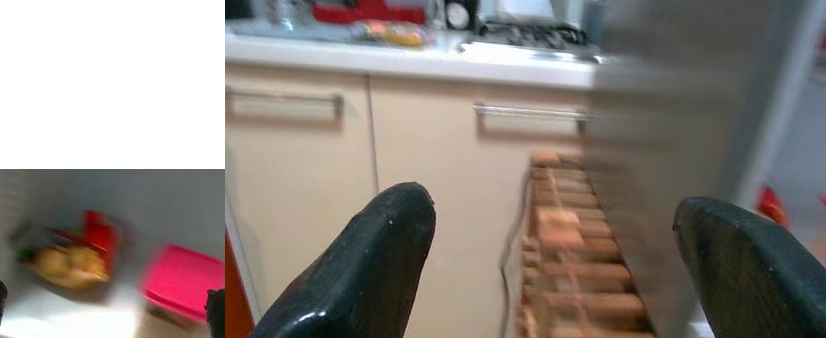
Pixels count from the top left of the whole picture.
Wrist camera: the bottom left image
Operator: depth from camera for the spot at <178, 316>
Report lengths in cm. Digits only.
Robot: 26.6
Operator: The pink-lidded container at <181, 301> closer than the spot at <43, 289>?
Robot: yep
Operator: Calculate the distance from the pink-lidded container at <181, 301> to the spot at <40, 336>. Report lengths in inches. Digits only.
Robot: 5.3
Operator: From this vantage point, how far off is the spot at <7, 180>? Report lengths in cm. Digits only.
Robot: 26.3
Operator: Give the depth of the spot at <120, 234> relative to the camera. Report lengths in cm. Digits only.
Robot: 39.6
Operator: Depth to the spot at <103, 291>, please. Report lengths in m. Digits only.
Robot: 0.360
